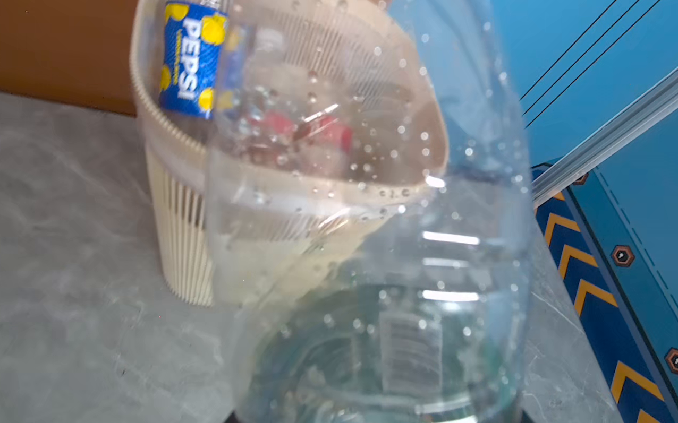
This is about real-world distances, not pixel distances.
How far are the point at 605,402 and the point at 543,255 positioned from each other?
27.6cm

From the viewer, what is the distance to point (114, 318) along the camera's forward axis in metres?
0.430

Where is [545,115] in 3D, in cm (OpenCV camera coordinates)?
(41.5, -17.9, 66.6)

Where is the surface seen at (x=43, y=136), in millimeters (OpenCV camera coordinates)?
(-371, -91, 498)

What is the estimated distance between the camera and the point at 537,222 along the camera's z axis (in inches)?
34.81

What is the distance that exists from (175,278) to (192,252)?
0.100 meters

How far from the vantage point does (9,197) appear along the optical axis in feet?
1.485

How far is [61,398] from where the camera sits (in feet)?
1.262

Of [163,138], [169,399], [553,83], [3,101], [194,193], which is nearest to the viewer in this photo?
[163,138]

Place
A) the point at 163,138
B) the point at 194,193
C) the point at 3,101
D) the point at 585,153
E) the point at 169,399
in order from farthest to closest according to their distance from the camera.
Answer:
the point at 585,153
the point at 3,101
the point at 169,399
the point at 194,193
the point at 163,138

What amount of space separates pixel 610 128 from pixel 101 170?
3.008ft

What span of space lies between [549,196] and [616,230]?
0.172 m

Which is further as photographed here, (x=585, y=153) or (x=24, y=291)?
(x=585, y=153)

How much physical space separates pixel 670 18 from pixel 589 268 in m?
0.482

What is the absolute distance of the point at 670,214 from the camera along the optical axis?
2.033ft

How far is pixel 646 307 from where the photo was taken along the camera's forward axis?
25.51 inches

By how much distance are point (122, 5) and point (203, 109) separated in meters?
0.256

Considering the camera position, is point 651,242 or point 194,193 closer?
point 194,193

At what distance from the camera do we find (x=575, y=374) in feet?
2.059

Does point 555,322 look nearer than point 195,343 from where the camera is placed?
No

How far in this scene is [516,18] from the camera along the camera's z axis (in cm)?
48.7

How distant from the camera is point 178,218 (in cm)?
29.7

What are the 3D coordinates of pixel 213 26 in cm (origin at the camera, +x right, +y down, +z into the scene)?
(-9.2, -13.0, 27.4)
